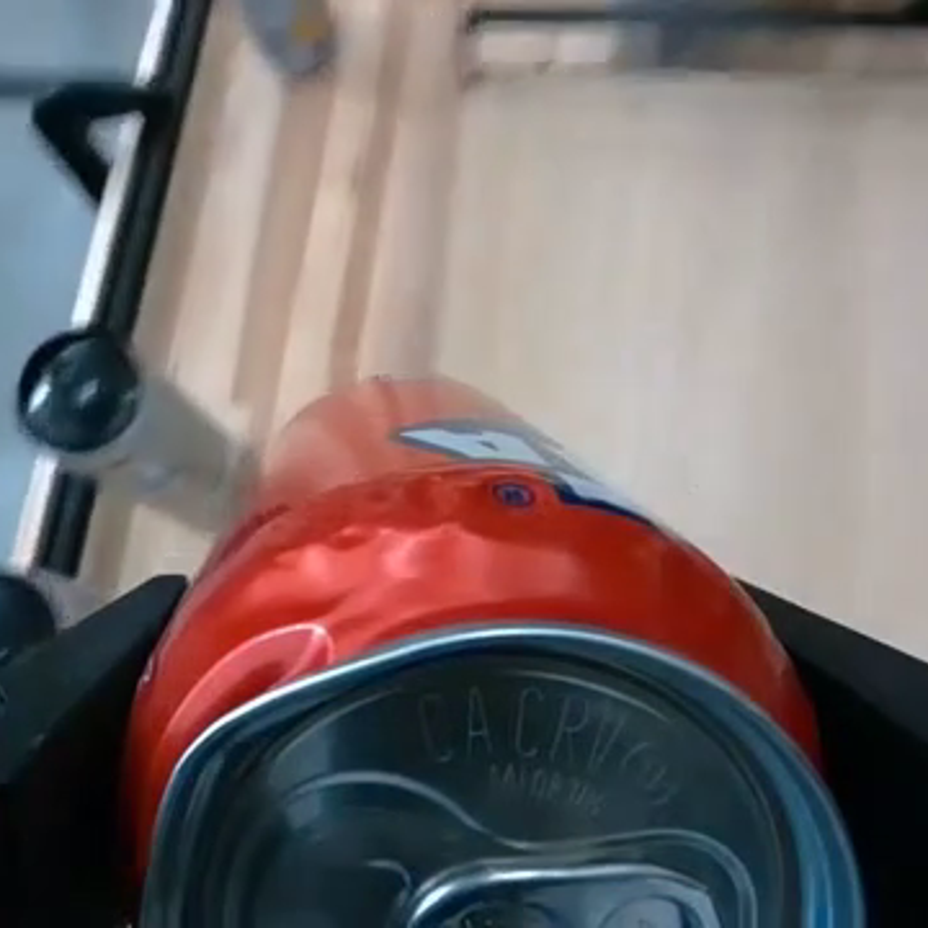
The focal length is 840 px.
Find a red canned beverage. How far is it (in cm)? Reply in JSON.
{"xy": [475, 725], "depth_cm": 6.3}
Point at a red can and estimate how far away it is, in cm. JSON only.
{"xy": [429, 527], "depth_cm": 6.9}
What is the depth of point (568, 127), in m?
0.332
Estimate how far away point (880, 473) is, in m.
0.280
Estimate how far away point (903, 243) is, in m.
0.299
